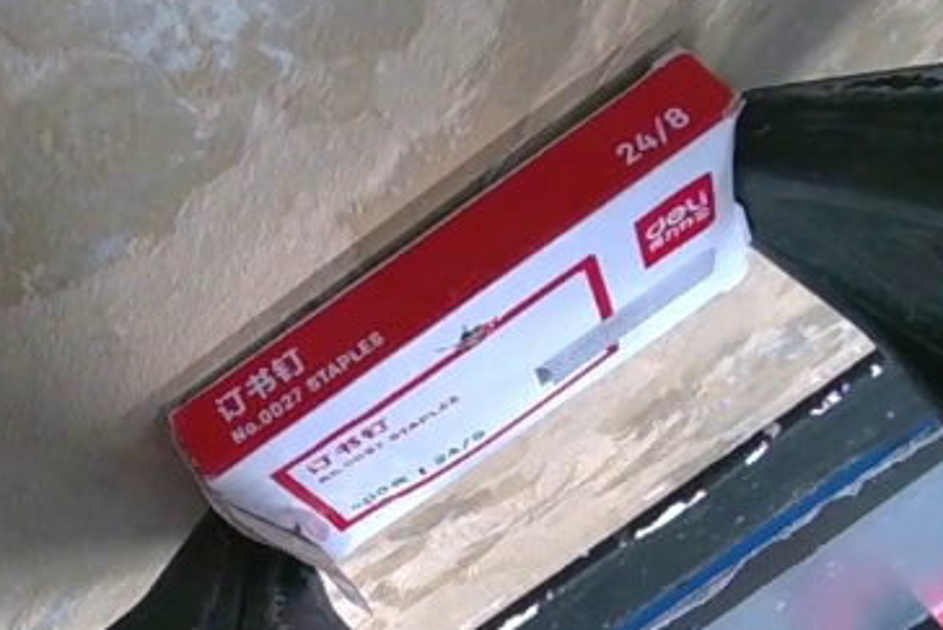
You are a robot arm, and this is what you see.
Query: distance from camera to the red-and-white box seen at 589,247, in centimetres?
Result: 12.1 centimetres.
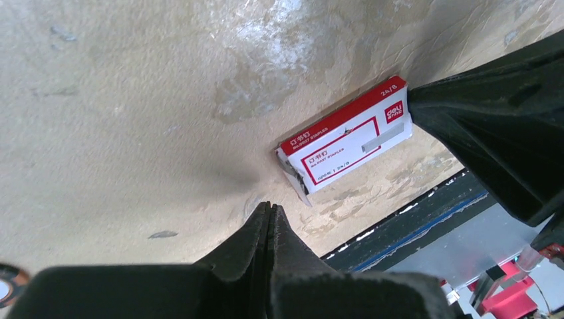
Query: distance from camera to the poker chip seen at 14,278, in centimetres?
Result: 13.4 centimetres.
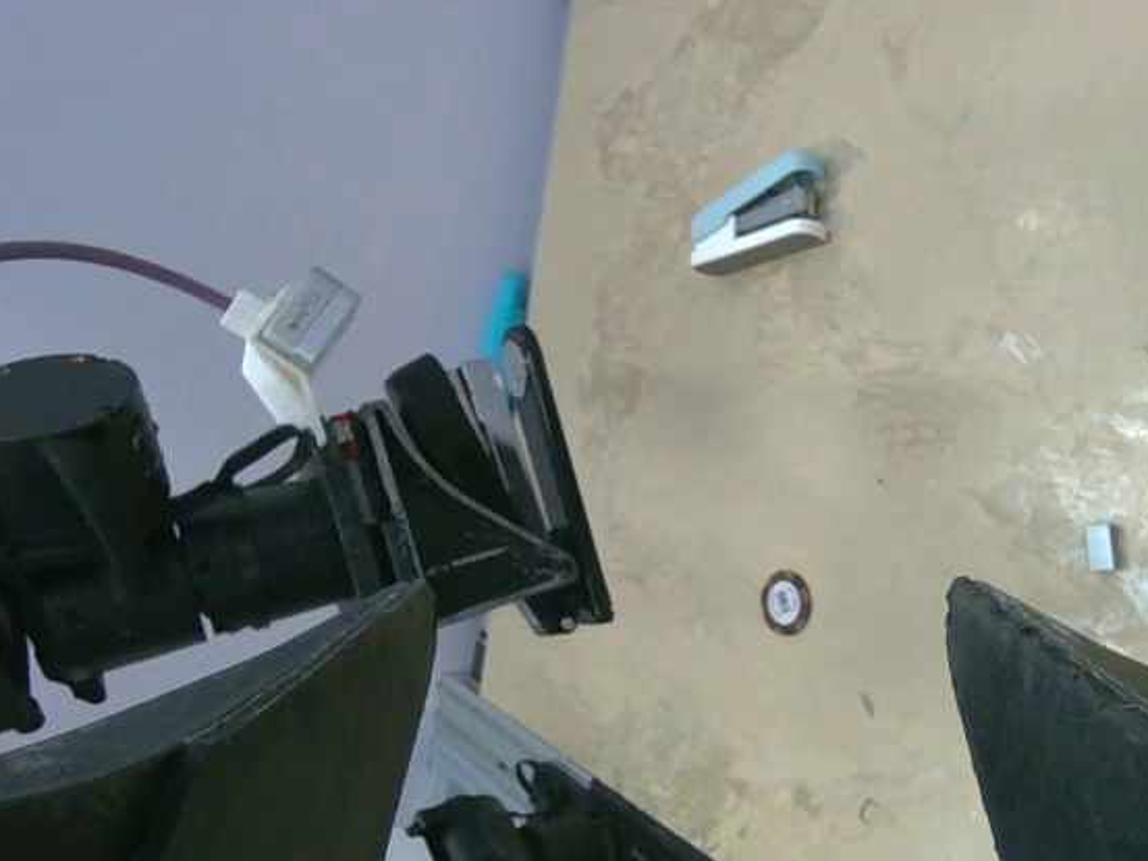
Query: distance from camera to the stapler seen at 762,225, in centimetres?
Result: 55.6 centimetres.
